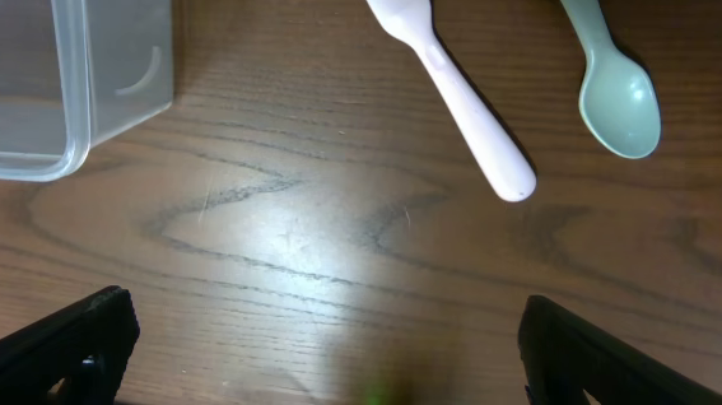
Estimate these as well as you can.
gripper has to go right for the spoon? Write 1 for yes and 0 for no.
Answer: 1
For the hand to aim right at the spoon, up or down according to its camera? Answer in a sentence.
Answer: The gripper should go up.
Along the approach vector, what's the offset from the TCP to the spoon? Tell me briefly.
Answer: Around 12.7 centimeters to go.
